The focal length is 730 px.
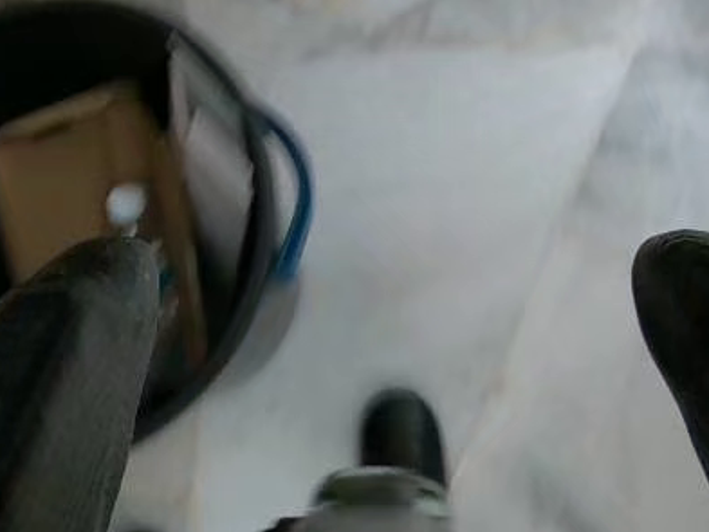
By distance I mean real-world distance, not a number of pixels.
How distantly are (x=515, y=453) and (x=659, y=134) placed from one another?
0.305 m

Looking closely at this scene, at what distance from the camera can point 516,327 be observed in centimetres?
64.6

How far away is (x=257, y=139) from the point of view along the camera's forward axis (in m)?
0.412

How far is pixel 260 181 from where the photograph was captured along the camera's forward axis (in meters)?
0.403

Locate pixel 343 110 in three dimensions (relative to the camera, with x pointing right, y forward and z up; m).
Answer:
(-0.011, 0.689, 0.147)

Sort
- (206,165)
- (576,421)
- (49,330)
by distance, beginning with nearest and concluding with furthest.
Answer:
1. (49,330)
2. (206,165)
3. (576,421)

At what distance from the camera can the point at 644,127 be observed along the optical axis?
0.663 m

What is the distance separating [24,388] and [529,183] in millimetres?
636

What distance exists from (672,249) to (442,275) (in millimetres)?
564

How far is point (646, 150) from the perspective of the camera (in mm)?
660

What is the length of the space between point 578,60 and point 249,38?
0.313 meters

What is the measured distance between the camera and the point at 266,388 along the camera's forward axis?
65.7cm

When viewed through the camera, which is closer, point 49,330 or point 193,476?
point 49,330

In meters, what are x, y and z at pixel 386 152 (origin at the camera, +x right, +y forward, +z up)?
(0.030, 0.680, 0.105)

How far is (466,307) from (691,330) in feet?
1.858

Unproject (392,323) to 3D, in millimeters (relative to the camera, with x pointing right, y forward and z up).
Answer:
(32, 656, -50)

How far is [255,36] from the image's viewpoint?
0.712 metres

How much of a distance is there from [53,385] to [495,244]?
614 millimetres

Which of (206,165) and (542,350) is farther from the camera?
(542,350)

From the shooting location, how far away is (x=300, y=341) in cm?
66.0

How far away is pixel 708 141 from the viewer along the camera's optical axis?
65.6 centimetres

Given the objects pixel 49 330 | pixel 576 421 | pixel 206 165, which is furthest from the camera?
pixel 576 421
